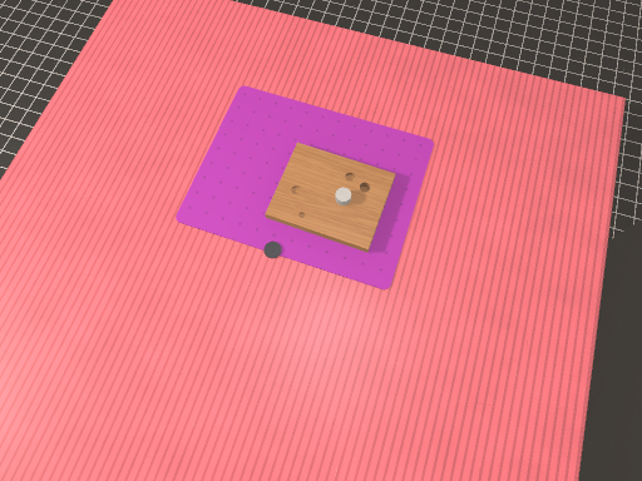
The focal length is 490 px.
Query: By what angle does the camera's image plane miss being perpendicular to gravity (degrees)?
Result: 21 degrees
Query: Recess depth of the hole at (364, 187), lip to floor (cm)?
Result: 1 centimetre
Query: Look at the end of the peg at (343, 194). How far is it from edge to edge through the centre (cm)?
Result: 2 centimetres
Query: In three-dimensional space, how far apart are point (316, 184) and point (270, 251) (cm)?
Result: 10 centimetres
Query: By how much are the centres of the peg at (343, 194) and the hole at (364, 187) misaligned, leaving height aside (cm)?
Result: 3 centimetres
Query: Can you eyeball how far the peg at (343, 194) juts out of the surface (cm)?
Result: 1 centimetre
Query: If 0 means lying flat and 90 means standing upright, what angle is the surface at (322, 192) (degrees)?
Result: 0 degrees
